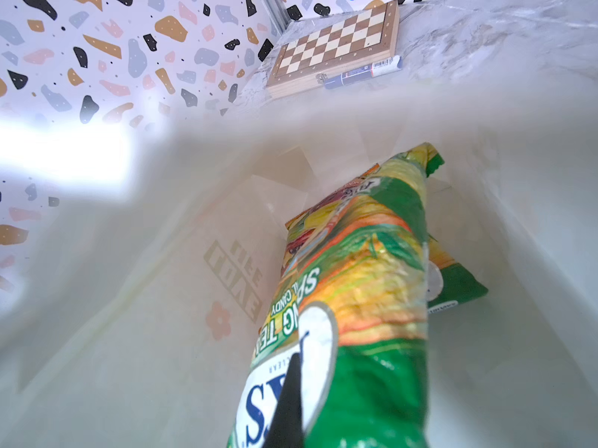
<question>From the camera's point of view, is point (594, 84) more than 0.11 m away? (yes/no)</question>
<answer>Yes.</answer>
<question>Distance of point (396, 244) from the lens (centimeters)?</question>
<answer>8.1 cm.</answer>
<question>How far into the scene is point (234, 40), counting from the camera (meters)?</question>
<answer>0.633 m.</answer>
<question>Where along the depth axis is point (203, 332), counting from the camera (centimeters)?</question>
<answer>18.0 cm.</answer>
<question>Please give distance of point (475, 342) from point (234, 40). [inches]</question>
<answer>29.3 in.</answer>
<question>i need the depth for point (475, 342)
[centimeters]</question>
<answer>20.5 cm.</answer>
